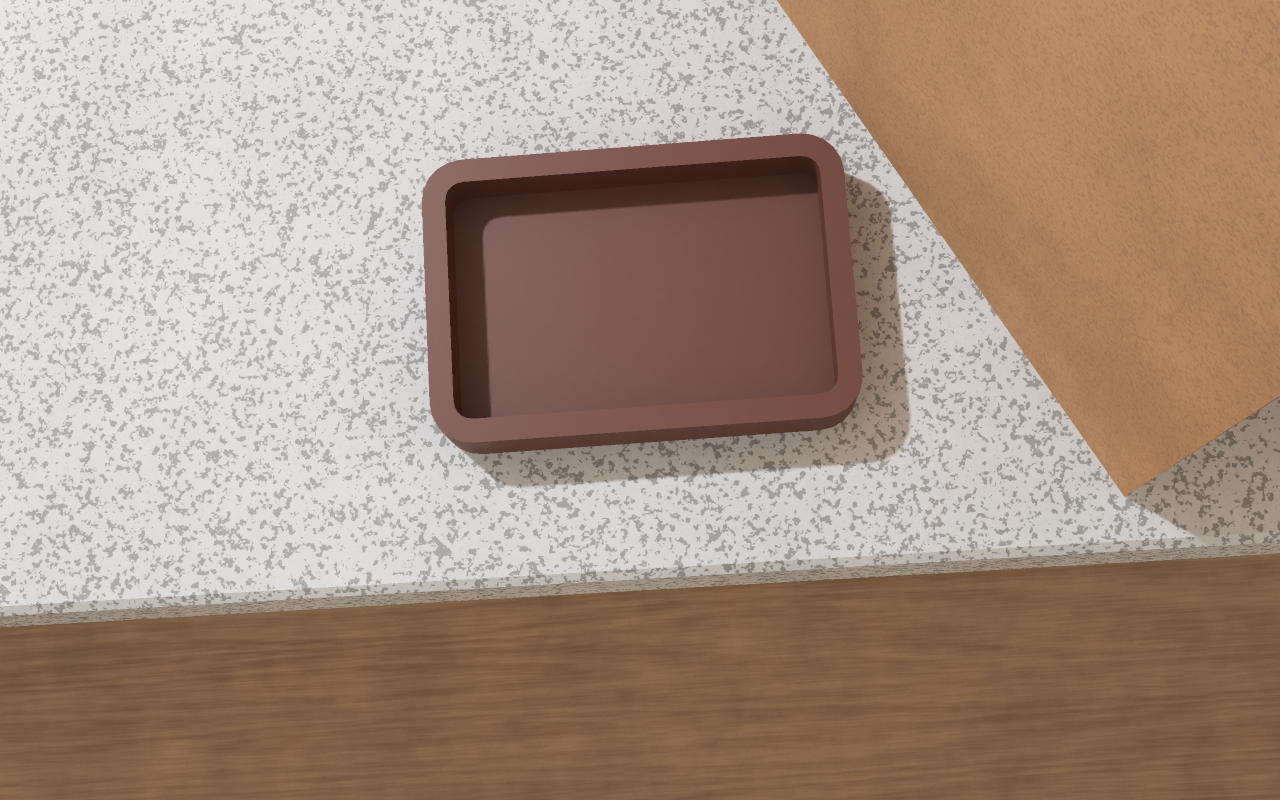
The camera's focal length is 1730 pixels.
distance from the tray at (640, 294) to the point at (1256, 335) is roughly 15.5 centimeters
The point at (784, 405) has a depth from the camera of 37.0 centimeters.
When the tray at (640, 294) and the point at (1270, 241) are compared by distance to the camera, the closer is the point at (1270, 241).
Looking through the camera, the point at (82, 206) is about 40.3 centimeters away.
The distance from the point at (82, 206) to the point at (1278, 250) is 27.2 centimeters.
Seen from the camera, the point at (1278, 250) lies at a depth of 24.3 centimeters.
